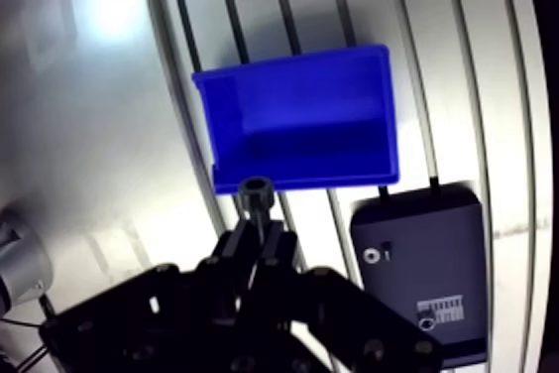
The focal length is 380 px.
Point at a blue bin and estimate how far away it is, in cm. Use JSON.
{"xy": [299, 109], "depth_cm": 34.1}
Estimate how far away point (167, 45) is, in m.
0.332
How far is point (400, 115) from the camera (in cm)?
33.4
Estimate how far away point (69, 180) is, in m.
0.399
